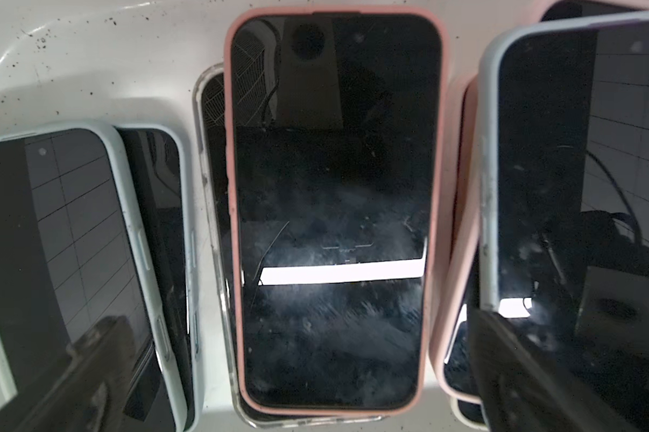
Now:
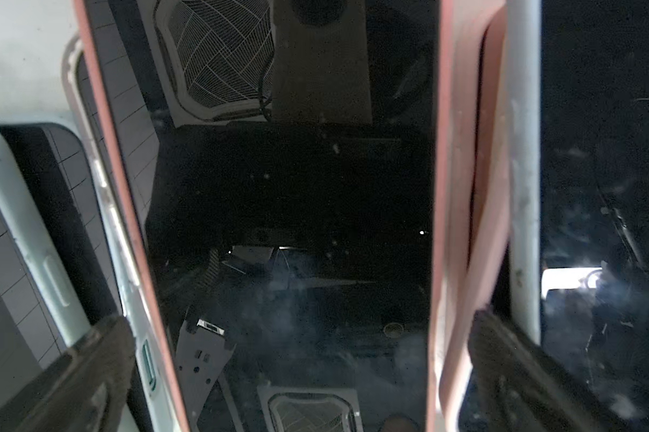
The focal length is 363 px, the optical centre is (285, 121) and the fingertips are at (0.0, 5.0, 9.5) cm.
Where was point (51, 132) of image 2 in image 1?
[149, 136]
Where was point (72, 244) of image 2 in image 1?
[151, 222]
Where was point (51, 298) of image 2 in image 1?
[140, 262]
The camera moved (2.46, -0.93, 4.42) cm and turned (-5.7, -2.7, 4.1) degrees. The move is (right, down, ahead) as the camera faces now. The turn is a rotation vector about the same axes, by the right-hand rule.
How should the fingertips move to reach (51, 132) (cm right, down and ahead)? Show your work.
Match in image 1: (149, 136)
Lens distortion: small
With the camera's turn undone = (149, 136) rotated by (5.7, 2.7, -4.1) degrees = (168, 109)
Parallax in x = 168 − 51 = 117 px
Pixels from centre = 168 − 285 = -117 px
Depth = (focal length × move right − pixels from centre × move ahead) / parallax = (363 × 2.46 − (-117) × 4.42) / 117 = (892.98 − (-517.14)) / 117 = 1410.12 / 117 = 12.1 cm
Right of the camera = (x − centre x) × depth / focal length = (51 − 285) × 12.1 / 363 = -7.8 cm
Down from the camera = (y − centre y) × depth / focal length = (132 − 121) × 12.1 / 363 = 0.4 cm
Offset = (right, down, depth) − fingertips = (-7.8, 0.4, 12.1) − (0.0, 5.0, 9.5) = (-7.8, -4.6, 2.6) cm
Would closing now pinch that exact spot? no
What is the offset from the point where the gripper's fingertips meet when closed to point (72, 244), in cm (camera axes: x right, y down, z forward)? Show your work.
Match in image 1: (151, 222)
Lens distortion: small
With the camera's turn undone = (151, 222) rotated by (5.7, 2.7, -4.1) degrees = (179, 191)
Parallax in x = 179 − 72 = 107 px
Pixels from centre = 179 − 285 = -106 px
Depth = (focal length × move right − pixels from centre × move ahead) / parallax = (363 × 2.46 − (-106) × 4.42) / 107 = (892.98 − (-468.52)) / 107 = 1361.5 / 107 = 12.7 cm
Right of the camera ≈ -7.5 cm
Down from the camera ≈ 4.1 cm
Offset = (right, down, depth) − fingertips = (-7.5, 4.1, 12.7) − (0.0, 5.0, 9.5) = (-7.5, -0.9, 3.2) cm
Would closing now pinch that exact spot? no
